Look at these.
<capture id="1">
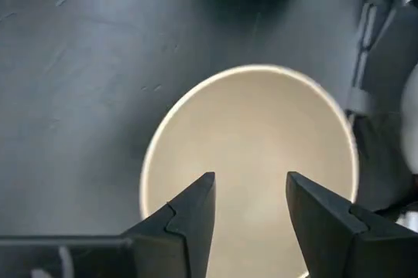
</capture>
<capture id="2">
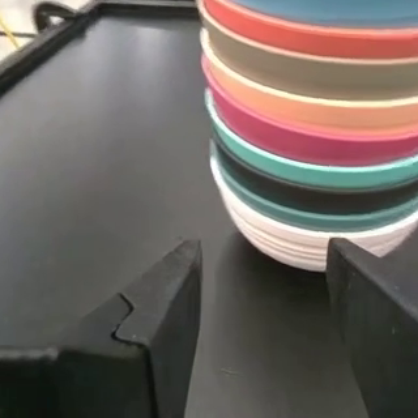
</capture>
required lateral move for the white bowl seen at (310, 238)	right
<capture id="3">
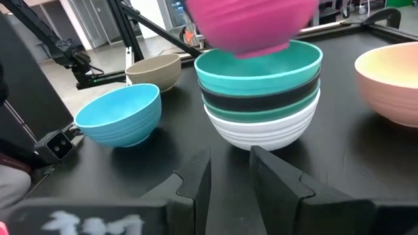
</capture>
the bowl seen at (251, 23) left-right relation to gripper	right
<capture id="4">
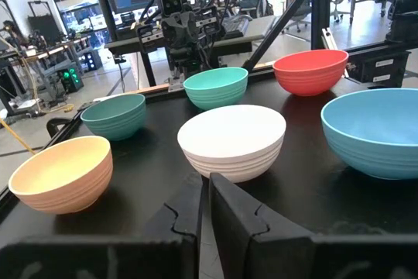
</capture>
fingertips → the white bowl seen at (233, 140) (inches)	12.2
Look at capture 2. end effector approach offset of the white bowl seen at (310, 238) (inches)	4.3
